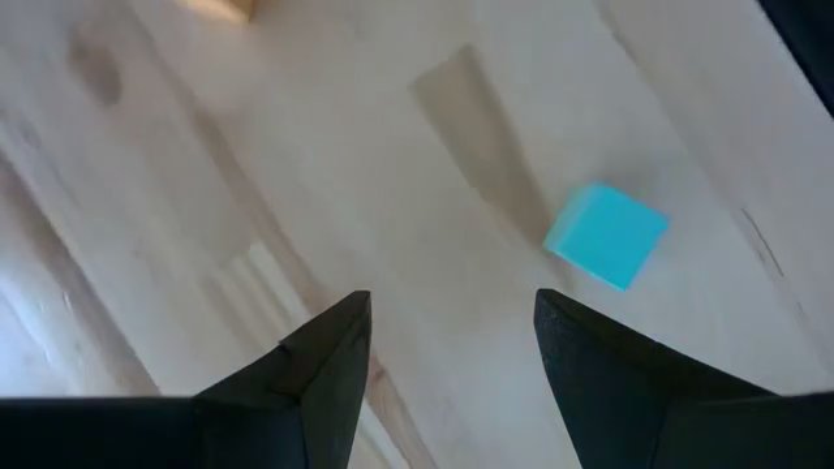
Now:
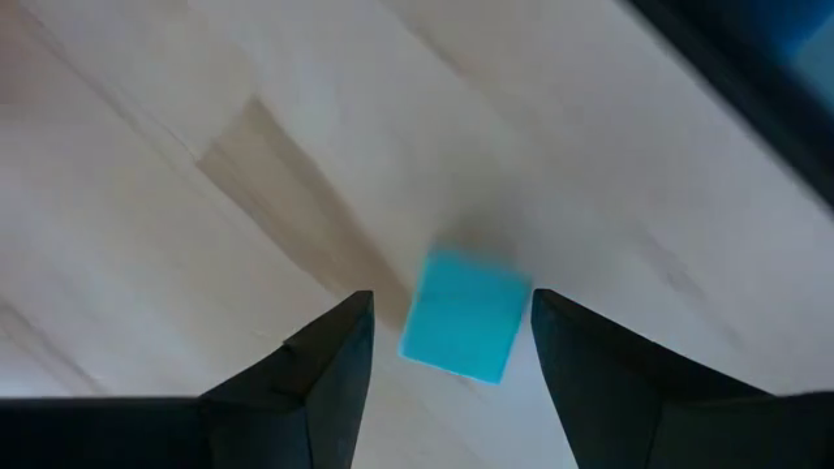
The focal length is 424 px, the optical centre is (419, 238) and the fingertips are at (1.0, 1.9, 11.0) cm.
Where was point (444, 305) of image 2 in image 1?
[590, 226]
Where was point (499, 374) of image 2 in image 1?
[628, 282]
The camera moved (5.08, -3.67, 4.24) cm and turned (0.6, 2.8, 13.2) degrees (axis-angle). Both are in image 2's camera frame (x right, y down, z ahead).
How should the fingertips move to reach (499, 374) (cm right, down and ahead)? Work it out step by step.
Same point in image 1: (628, 282)
Lens distortion: small
With the camera's turn undone = (628, 282) rotated by (-0.6, -2.8, -13.2) degrees = (608, 240)
Disparity in y = 240 - 374 = -134 px
Pixels from centre = 240 - 238 = 2 px
Depth = (focal length * move down - pixels from centre * move ahead) / disparity = (424 * (-3.67) - 2 * 4.24) / (-134) = (-1556.08 - 8.48) / (-134) = -1564.56 / (-134) = 11.7 cm
Right of the camera = (x - centre x) * depth / focal length = (499 - 419) * 11.7 / 424 = 2.2 cm
Down from the camera = (y - centre y) * depth / focal length = (374 - 238) * 11.7 / 424 = 3.8 cm
From the fingertips = (right, down, depth) - fingertips = (2.2, 3.8, 11.7) - (1.0, 1.9, 11.0) = (1.2, 1.9, 0.7) cm
Between the fingers? no
